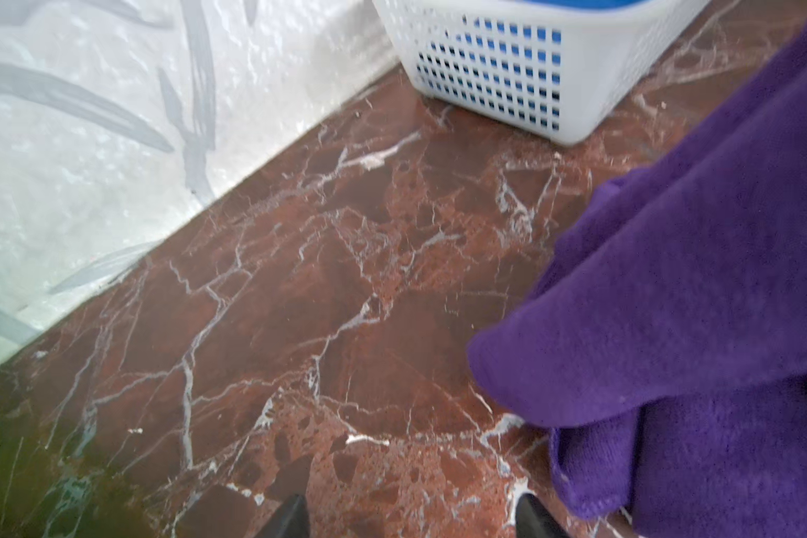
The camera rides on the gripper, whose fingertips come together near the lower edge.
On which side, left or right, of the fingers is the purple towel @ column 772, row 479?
Right, judging by the image.
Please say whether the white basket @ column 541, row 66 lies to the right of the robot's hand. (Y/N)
Y
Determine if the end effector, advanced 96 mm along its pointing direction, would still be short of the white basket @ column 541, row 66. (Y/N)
Y
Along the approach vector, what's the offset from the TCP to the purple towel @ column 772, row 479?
That'd be 0.6 cm.
